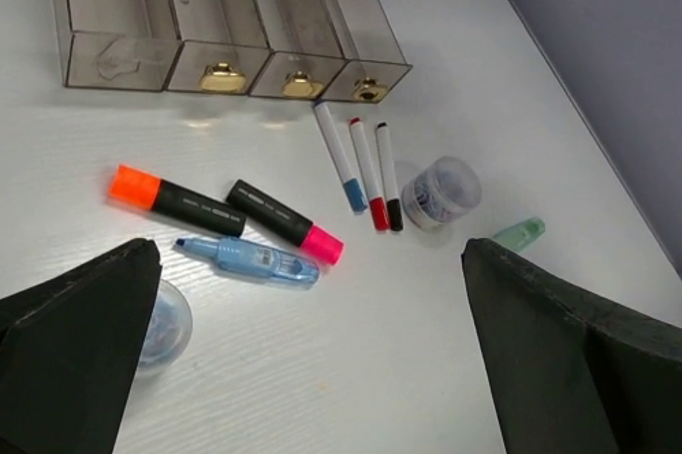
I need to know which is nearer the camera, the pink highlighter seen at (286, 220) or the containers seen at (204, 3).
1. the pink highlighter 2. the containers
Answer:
1. the pink highlighter
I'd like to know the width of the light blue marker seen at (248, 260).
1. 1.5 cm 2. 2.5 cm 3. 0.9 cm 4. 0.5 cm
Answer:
2. 2.5 cm
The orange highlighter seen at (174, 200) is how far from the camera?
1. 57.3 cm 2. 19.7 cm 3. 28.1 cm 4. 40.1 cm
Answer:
4. 40.1 cm
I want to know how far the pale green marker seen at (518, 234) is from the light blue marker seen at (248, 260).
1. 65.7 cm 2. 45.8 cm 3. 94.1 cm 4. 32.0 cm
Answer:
4. 32.0 cm
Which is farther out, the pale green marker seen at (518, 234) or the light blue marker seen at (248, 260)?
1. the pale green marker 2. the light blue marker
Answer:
1. the pale green marker
